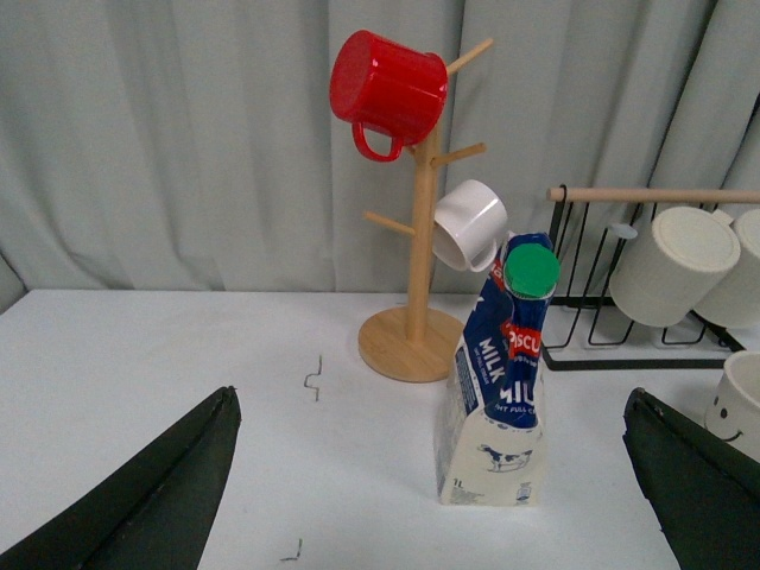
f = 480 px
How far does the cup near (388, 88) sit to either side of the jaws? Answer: 0.2 centimetres to the left.
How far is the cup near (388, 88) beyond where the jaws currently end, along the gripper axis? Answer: 29.5 centimetres.
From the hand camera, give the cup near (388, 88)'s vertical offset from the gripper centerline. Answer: 2.6 centimetres up.
